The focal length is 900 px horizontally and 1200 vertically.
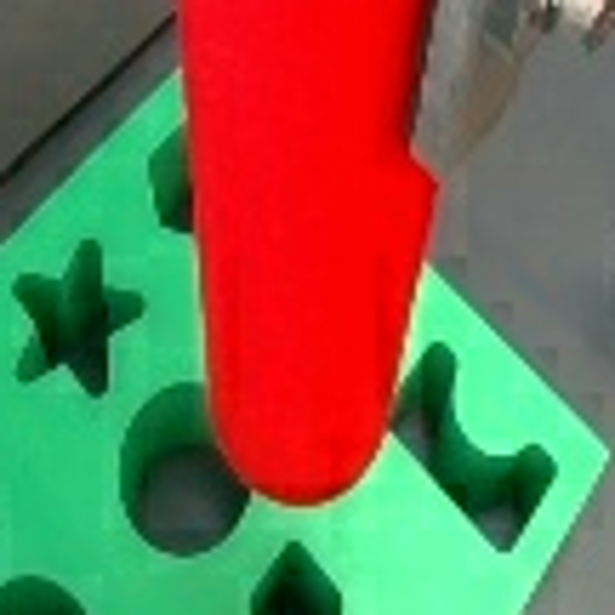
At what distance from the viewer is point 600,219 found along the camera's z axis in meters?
0.463

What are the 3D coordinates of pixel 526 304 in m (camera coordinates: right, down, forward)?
(0.106, -0.002, 0.441)

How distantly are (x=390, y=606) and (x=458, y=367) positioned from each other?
0.079 m

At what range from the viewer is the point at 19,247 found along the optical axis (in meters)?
0.376

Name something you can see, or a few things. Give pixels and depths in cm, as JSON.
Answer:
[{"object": "red cylinder", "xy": [304, 65], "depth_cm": 12.8}]

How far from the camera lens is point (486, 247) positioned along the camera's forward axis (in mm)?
452

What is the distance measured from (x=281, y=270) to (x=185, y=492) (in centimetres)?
24.1

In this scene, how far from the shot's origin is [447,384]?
0.389m

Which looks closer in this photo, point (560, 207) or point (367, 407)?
point (367, 407)

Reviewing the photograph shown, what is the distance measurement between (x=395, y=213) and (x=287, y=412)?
57 mm

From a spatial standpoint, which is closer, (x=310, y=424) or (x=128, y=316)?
(x=310, y=424)

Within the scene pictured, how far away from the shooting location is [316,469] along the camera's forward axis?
0.736 feet

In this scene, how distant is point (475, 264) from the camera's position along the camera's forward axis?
1.467 feet

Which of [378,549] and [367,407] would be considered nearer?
[367,407]

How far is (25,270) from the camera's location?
0.373 m

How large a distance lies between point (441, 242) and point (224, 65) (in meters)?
0.327

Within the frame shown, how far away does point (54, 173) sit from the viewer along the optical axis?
1.495ft

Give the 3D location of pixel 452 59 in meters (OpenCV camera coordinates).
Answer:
(0.020, -0.026, 0.124)
